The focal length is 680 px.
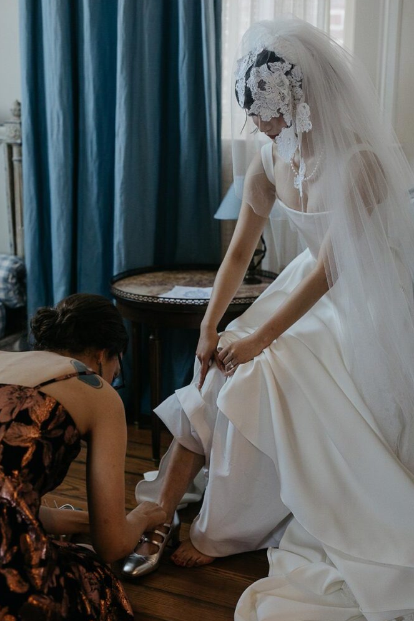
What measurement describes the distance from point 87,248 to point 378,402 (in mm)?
1548

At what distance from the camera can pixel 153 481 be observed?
212cm

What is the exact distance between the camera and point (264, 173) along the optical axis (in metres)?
2.13

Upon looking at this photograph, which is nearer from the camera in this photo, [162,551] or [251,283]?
[162,551]

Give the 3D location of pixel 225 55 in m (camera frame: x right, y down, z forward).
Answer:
(0.07, -1.03, 2.77)

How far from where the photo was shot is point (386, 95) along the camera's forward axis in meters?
2.52

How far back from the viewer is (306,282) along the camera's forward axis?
190 cm

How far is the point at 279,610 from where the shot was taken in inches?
63.4

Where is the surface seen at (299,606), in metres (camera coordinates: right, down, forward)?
(0.22, 0.70, 1.62)

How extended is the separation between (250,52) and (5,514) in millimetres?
1302

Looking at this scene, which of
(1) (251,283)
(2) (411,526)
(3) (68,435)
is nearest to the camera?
(3) (68,435)

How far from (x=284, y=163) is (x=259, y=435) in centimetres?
81

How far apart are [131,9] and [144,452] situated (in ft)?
5.50

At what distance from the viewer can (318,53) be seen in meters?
1.80

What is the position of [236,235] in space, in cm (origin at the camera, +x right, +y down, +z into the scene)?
(10, -24, 221)

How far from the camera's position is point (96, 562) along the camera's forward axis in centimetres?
143

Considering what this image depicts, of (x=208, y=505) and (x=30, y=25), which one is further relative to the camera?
(x=30, y=25)

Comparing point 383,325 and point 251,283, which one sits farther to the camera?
point 251,283

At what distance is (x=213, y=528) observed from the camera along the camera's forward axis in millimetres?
1871

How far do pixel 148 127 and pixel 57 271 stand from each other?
28.2 inches

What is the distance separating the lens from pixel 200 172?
2.80 m

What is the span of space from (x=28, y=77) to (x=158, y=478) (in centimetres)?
176

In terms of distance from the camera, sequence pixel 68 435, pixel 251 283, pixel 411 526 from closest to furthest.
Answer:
pixel 68 435, pixel 411 526, pixel 251 283
